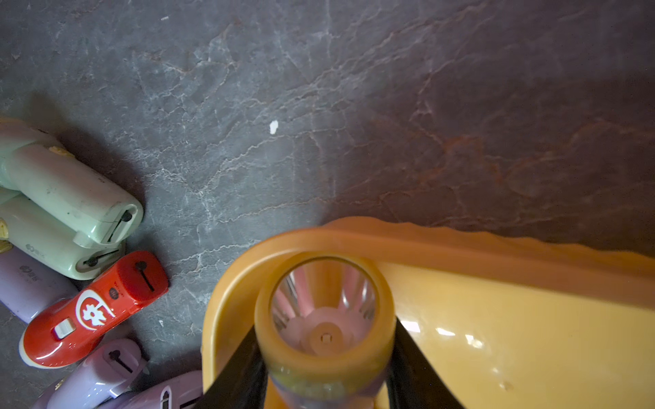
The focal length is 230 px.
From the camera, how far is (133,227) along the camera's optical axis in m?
0.171

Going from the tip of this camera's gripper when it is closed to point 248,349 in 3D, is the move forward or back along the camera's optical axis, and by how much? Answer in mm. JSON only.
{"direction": "back", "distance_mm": 32}

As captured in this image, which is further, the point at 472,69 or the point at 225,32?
the point at 225,32

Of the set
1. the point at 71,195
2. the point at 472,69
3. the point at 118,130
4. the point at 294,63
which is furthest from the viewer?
the point at 118,130

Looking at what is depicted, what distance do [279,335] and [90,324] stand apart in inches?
7.47

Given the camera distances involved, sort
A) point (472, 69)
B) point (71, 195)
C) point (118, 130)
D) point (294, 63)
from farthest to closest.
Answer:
point (118, 130) > point (71, 195) > point (294, 63) > point (472, 69)

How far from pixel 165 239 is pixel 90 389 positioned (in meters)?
0.126

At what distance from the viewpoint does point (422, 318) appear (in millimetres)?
116

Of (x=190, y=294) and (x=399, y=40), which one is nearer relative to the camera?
(x=399, y=40)

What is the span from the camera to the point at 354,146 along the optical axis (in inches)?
4.73

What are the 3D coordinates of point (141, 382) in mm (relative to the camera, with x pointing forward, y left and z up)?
(214, 170, -158)

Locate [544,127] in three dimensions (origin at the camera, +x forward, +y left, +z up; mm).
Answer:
(95, -92, 28)

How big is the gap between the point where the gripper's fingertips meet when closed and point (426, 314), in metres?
0.055

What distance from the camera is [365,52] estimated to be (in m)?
0.112

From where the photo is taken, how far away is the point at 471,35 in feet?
0.321

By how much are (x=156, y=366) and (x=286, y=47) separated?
0.262 metres

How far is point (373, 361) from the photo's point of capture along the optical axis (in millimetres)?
61

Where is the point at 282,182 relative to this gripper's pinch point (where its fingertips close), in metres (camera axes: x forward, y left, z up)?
(0.041, 0.025, 0.061)

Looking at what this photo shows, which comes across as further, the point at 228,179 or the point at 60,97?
the point at 60,97

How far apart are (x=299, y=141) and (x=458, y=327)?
0.119m

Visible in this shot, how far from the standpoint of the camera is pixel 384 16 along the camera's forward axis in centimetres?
10.7

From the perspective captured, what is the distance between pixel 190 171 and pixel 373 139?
0.123m

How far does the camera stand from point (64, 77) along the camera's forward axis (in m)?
0.180

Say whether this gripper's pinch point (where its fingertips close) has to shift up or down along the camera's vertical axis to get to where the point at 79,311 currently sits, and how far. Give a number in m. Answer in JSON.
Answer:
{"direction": "down", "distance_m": 0.023}

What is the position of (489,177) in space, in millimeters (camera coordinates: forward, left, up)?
(104, -75, 10)

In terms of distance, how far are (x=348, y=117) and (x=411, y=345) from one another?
0.096 m

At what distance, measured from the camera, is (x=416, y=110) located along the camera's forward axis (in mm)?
109
